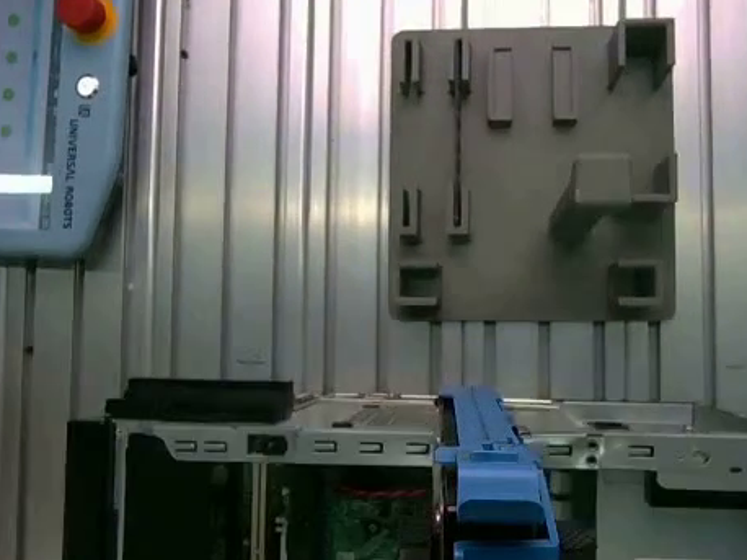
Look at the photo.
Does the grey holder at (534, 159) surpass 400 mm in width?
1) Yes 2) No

2

